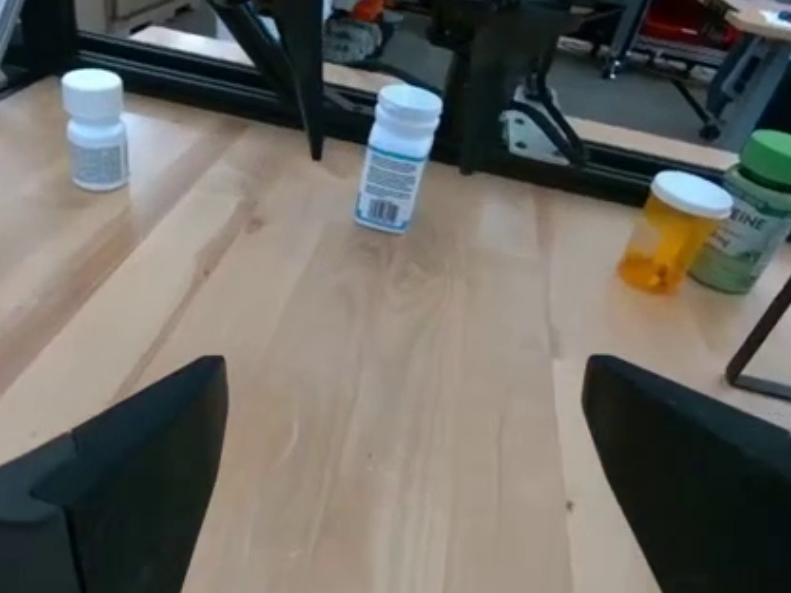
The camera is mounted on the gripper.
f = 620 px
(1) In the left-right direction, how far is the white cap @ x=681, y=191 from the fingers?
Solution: Right by 18.6 cm
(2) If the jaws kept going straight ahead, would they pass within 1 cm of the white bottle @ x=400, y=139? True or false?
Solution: False
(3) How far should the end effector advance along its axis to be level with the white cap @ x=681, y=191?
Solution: Around 26.0 cm
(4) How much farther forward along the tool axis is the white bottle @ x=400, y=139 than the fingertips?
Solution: Around 27.1 cm
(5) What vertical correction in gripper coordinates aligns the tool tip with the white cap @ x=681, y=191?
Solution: Down by 2.5 cm
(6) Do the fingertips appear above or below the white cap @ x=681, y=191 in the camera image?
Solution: Below
